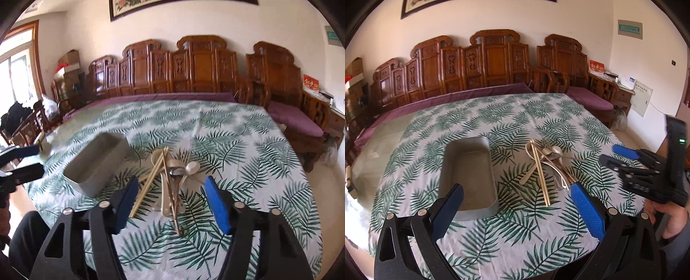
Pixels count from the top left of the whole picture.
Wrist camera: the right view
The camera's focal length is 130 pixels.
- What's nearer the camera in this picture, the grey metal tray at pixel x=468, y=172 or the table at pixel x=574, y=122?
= grey metal tray
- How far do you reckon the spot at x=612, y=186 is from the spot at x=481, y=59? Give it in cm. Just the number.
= 142.6
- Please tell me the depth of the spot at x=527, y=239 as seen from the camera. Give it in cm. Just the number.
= 20.9
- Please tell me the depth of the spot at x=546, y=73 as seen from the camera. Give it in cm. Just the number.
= 86.8
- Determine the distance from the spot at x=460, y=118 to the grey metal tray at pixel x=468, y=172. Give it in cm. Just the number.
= 31.4
